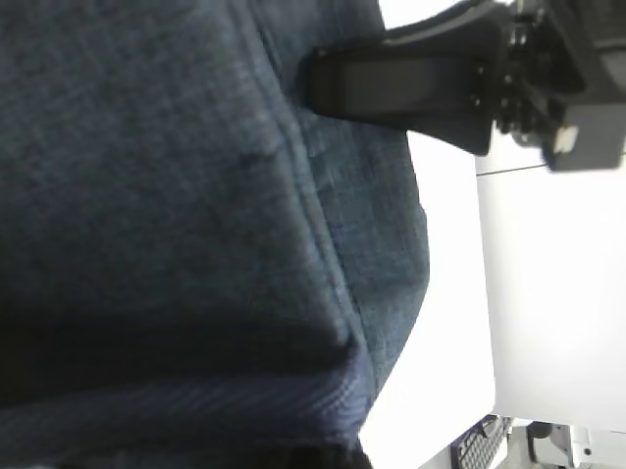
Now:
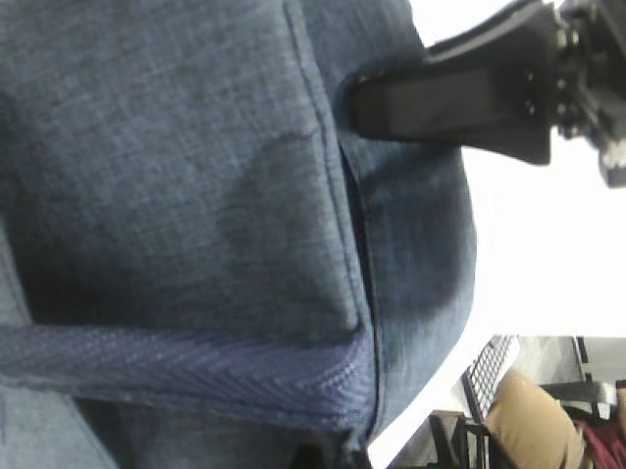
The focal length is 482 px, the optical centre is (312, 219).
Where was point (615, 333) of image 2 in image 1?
[596, 423]
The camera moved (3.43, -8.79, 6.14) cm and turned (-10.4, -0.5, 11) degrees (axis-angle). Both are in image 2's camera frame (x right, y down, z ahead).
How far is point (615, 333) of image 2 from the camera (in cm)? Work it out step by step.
Match in image 1: (596, 423)
Lens distortion: small
With the camera's turn undone = (596, 423) rotated by (10.4, 0.5, -11) degrees = (612, 273)
Shift in y = 273 - 333 = -60 px
Pixels from centre = 273 - 219 = 54 px
Depth = (focal length * move down - pixels from centre * move ahead) / shift = (482 * (-8.79) - 54 * 6.14) / (-60) = (-4236.78 - 331.56) / (-60) = -4568.34 / (-60) = 76.1 cm
